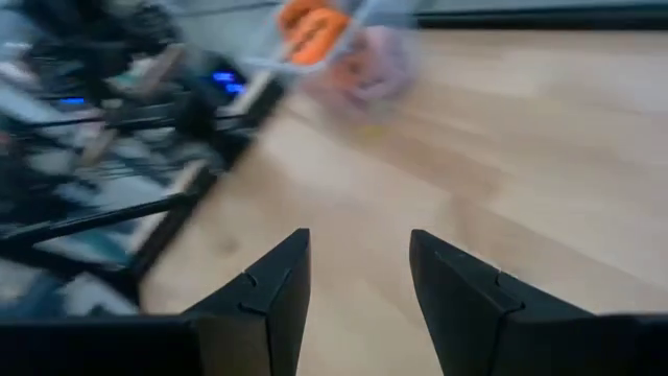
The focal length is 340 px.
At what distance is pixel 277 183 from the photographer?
0.60m

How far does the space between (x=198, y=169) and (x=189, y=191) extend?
0.07 meters

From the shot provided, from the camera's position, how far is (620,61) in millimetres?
344

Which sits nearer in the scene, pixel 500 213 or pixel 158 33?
pixel 500 213

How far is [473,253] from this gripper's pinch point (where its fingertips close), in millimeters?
268

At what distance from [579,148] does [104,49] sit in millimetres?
595

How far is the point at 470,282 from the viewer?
2.76 inches

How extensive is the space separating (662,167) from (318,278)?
361 mm

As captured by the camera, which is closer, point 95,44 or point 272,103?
point 95,44

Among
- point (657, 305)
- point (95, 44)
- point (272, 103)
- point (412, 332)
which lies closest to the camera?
point (657, 305)

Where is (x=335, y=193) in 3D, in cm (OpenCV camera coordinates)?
(0.4, 1.1, 50.1)

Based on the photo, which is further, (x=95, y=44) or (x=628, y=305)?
(x=95, y=44)

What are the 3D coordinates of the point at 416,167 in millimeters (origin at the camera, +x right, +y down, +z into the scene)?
(108, -24, 435)

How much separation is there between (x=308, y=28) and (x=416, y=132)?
0.20 metres

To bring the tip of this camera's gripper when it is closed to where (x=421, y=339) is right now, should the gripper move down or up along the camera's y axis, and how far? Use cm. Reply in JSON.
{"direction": "down", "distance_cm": 13.1}

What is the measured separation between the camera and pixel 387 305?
1.202ft

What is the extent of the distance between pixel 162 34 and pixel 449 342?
555mm

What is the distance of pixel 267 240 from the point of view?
0.54 m

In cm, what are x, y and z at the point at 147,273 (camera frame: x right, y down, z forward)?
(-39.7, 18.6, 72.1)

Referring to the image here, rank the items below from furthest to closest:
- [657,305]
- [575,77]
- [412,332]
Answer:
[575,77] → [412,332] → [657,305]

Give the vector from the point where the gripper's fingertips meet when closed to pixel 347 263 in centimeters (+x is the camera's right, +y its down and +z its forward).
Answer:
(0.7, 7.9, 31.7)

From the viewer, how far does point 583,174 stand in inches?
12.30

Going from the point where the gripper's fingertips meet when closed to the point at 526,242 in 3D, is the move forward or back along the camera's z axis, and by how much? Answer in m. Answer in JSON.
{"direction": "forward", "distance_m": 0.204}

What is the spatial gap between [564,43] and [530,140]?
13.7cm

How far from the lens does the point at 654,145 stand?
290 mm

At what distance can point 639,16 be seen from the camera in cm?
34.2

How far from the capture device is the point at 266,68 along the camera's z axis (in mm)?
505
